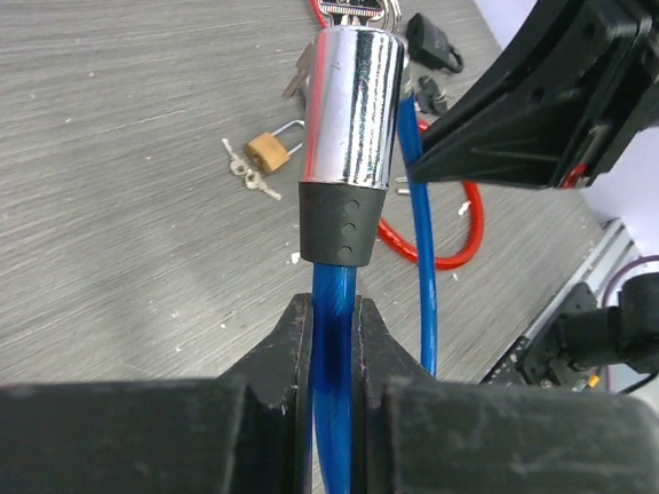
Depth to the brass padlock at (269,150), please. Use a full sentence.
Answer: Seen from the camera, the brass padlock at (269,150) lies at a depth of 14.4 inches.
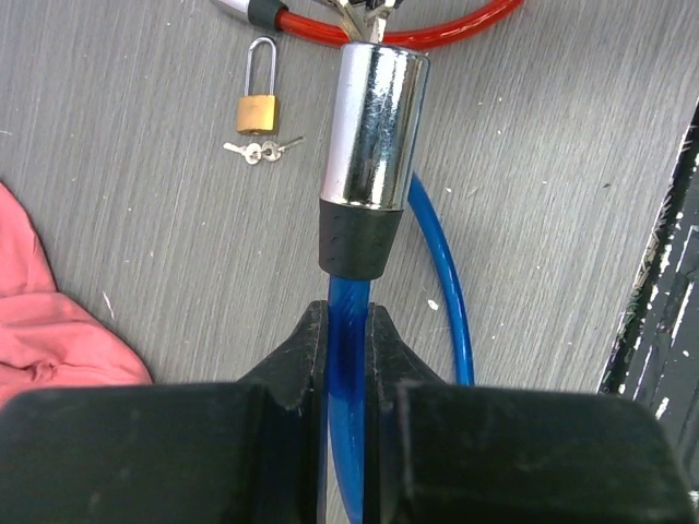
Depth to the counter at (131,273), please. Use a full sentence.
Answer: Seen from the camera, the counter at (131,273) lies at a depth of 13.9 inches.
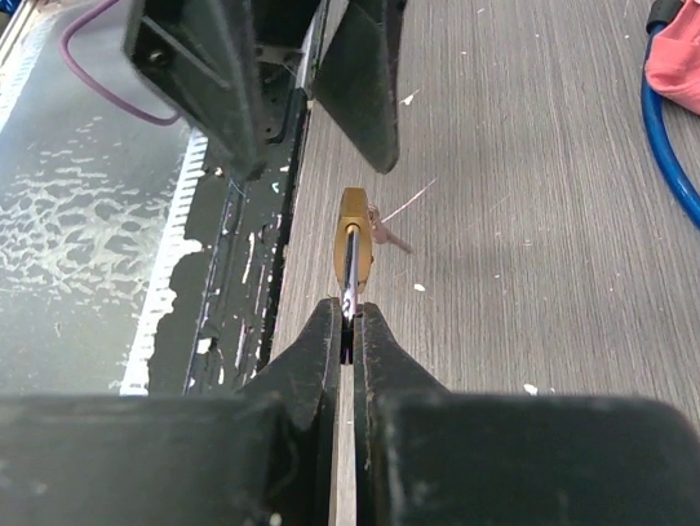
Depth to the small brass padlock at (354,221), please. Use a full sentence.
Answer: Seen from the camera, the small brass padlock at (354,221) lies at a depth of 6.6 inches.
